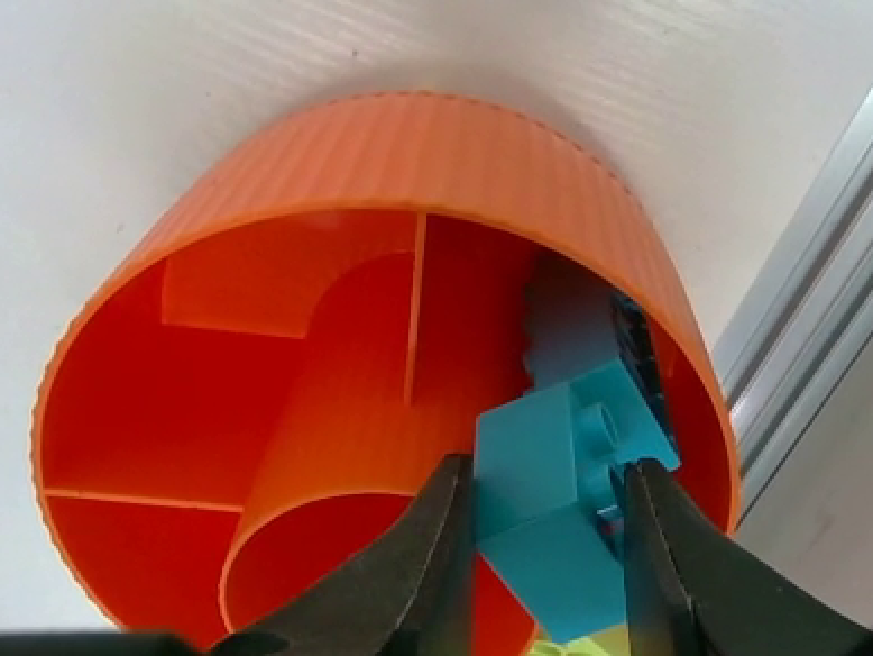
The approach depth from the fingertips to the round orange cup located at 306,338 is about 7.8 cm.
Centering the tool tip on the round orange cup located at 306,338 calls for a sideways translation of 6.7 cm to the left.
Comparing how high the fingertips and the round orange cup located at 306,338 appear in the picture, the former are lower.
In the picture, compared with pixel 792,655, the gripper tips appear higher.
